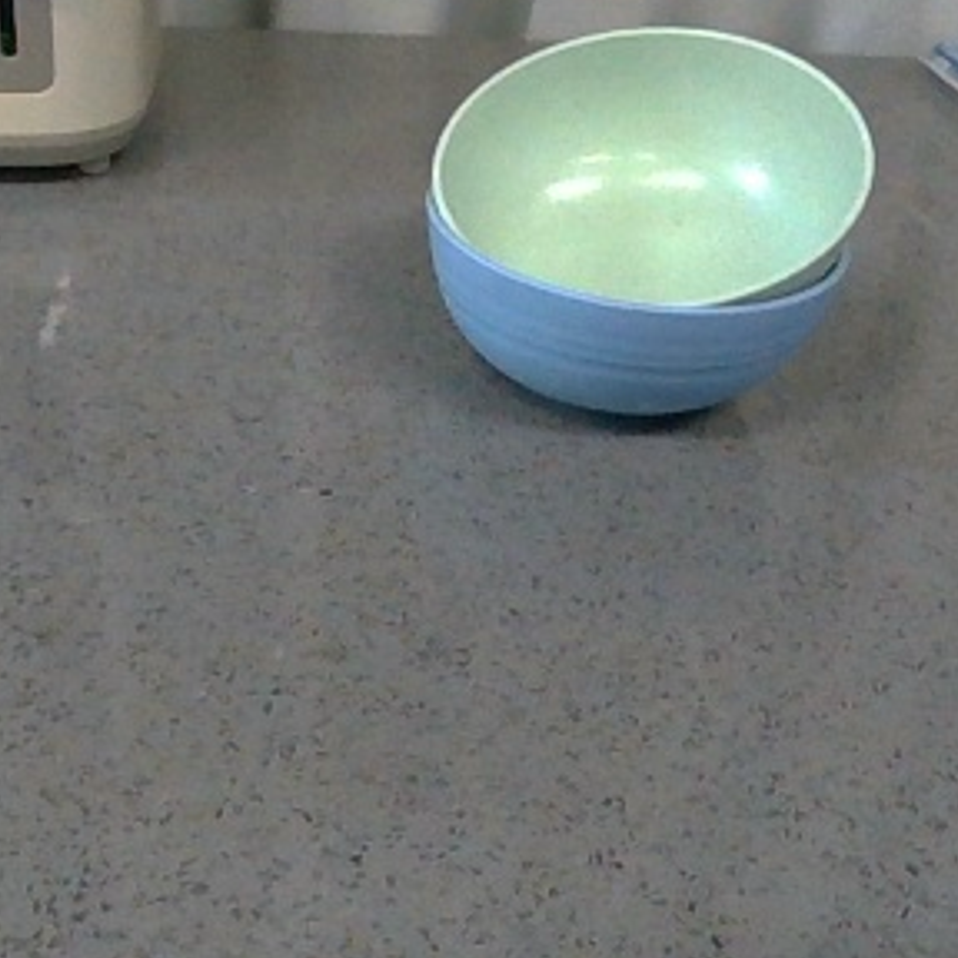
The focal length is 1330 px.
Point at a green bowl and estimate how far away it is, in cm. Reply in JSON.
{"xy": [630, 164], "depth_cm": 46.0}
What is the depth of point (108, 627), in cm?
33.4
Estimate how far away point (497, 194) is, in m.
0.446
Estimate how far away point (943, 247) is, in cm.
56.4
